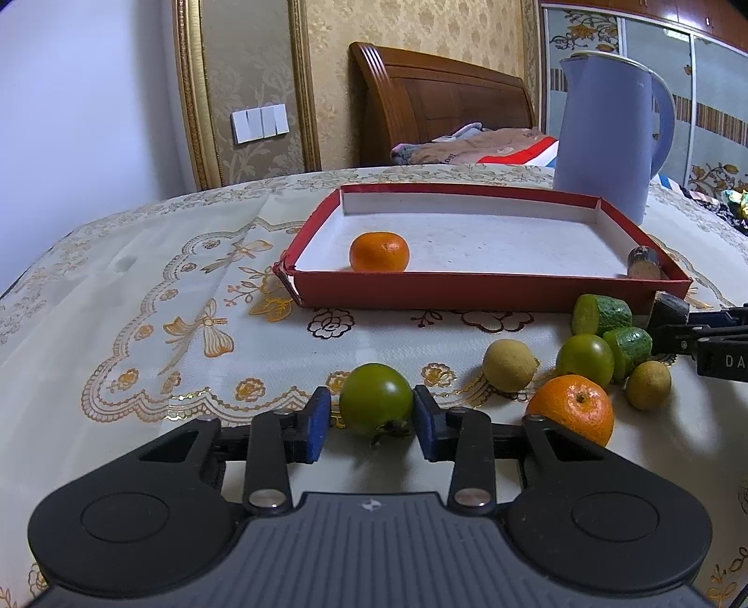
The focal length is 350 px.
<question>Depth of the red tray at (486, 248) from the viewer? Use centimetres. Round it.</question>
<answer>31 cm</answer>
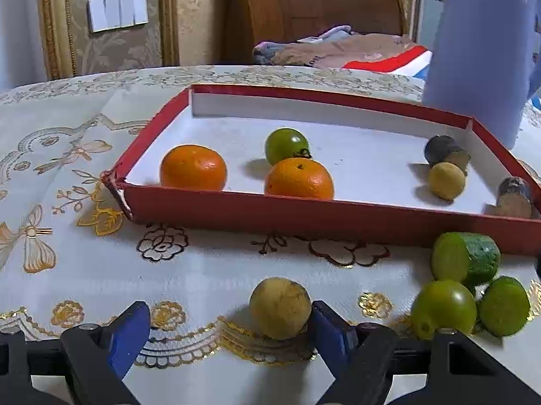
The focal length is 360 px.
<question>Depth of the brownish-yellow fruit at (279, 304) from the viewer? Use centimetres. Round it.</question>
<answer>14 cm</answer>
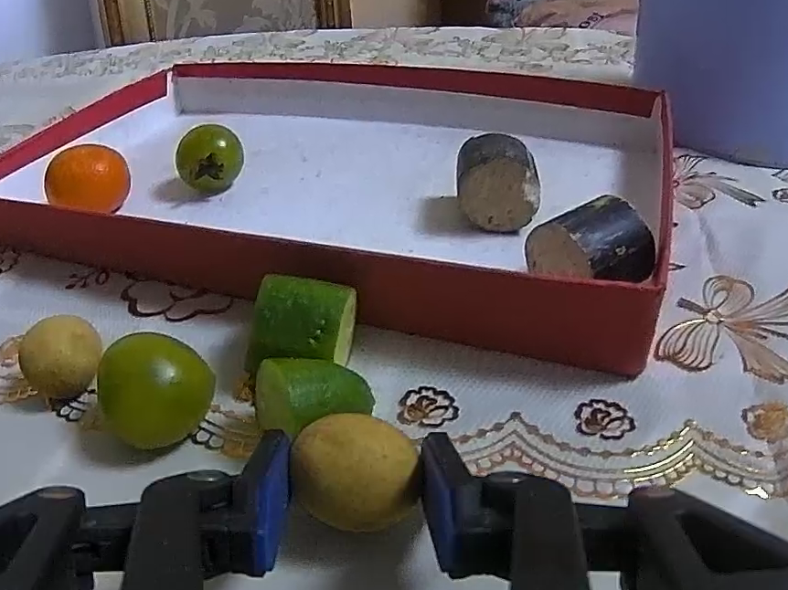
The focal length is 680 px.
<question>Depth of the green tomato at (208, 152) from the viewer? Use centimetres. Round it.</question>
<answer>32 cm</answer>
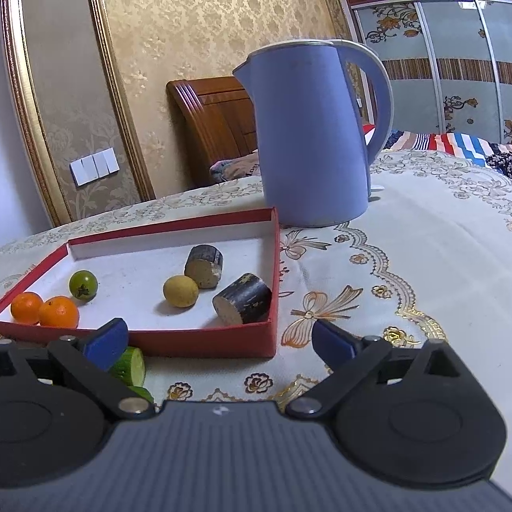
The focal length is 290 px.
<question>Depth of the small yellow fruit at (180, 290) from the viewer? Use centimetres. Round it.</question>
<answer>25 cm</answer>
